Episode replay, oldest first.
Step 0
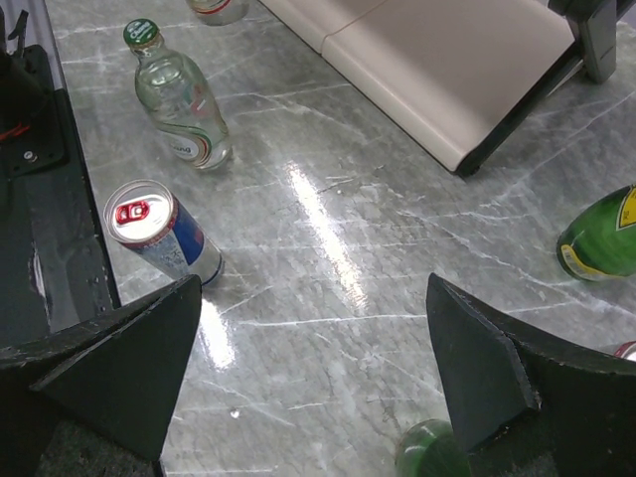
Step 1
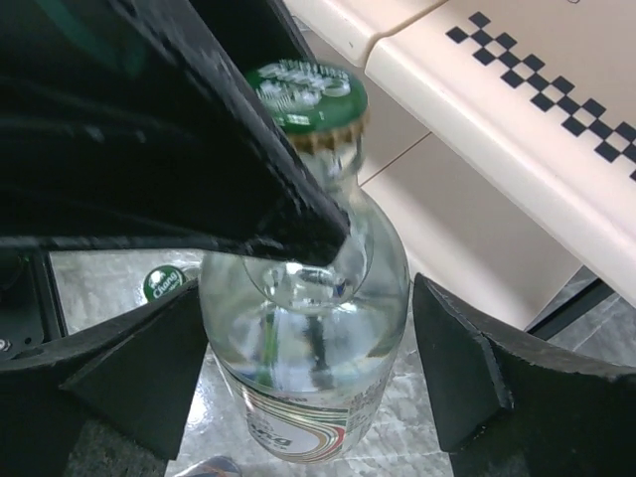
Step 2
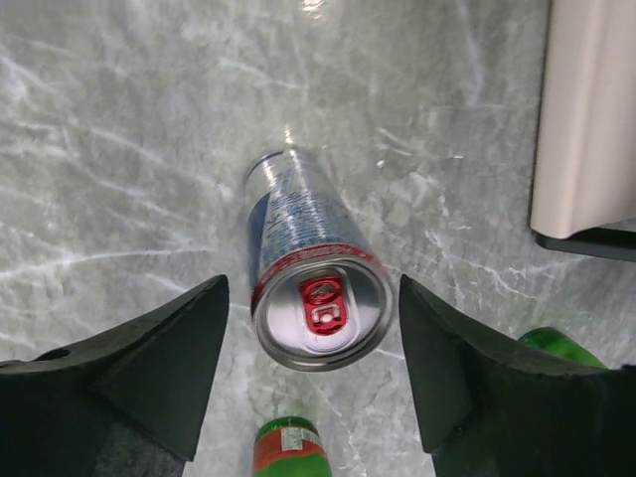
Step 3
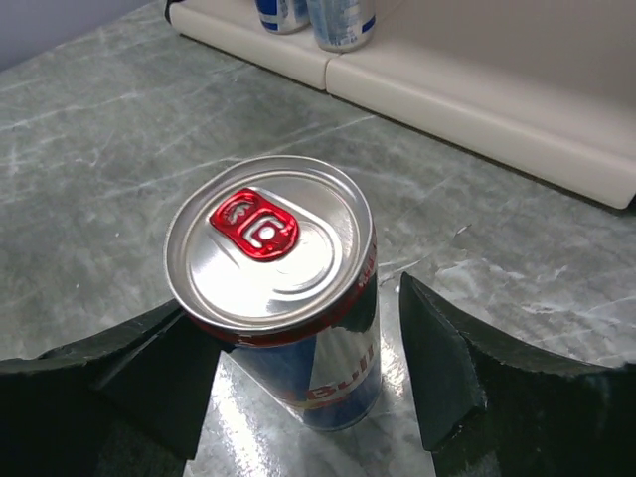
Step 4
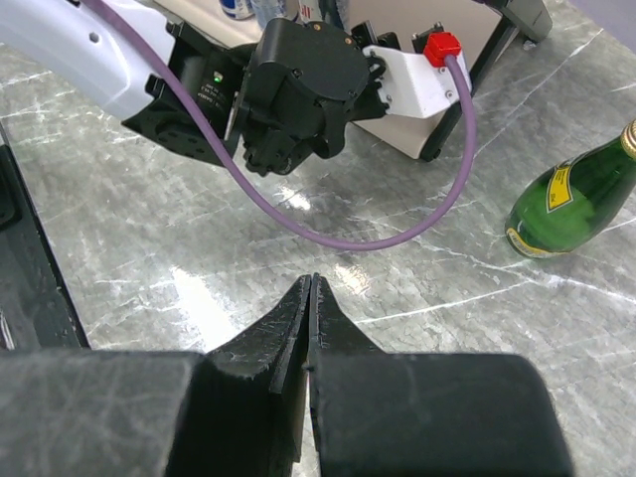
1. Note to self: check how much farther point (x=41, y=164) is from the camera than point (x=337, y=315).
approx. 38.7 centimetres
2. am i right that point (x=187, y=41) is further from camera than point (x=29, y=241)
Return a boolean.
false
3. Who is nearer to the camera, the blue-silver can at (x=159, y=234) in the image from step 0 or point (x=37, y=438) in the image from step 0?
point (x=37, y=438) in the image from step 0
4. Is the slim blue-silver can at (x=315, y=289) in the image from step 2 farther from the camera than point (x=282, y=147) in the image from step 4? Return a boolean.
false
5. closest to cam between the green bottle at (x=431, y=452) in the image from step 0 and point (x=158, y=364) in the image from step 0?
point (x=158, y=364) in the image from step 0
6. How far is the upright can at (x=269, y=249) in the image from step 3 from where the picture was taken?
approx. 9.3 centimetres
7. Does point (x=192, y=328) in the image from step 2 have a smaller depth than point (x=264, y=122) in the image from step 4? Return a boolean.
true
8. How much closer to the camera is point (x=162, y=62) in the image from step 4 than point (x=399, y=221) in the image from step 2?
4.1 centimetres
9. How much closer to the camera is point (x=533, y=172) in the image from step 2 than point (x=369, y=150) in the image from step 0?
16.6 centimetres
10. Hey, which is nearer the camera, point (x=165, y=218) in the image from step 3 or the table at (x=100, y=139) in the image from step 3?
point (x=165, y=218) in the image from step 3
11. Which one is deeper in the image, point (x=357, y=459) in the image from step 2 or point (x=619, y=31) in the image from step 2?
point (x=357, y=459) in the image from step 2
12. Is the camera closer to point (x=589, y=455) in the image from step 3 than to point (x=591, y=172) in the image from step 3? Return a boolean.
true
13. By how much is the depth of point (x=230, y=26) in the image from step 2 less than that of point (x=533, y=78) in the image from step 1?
4.8 centimetres
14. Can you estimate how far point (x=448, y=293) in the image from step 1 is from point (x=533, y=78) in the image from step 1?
approx. 20.8 centimetres
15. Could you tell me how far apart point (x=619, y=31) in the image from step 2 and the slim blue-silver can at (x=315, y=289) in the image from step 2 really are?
approx. 23.6 centimetres
